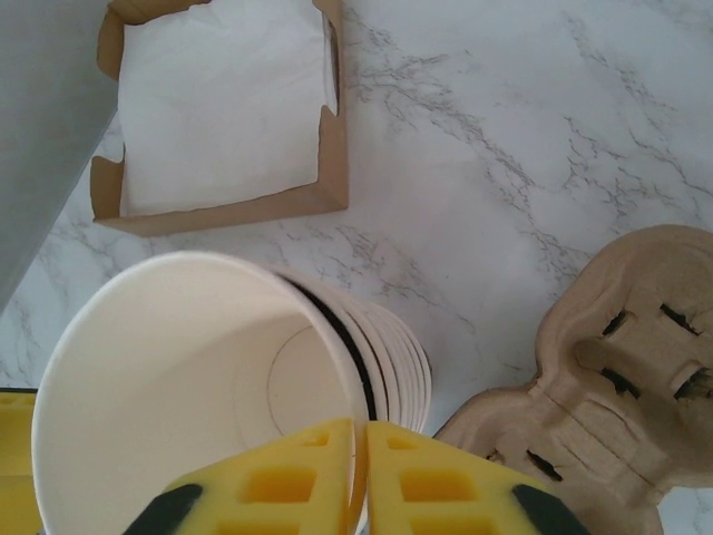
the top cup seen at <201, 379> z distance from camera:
15.6 centimetres
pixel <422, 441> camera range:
7.8 centimetres
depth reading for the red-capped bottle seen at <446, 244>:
No red-capped bottle visible
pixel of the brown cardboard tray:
<226, 211>
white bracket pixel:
Can't see any white bracket
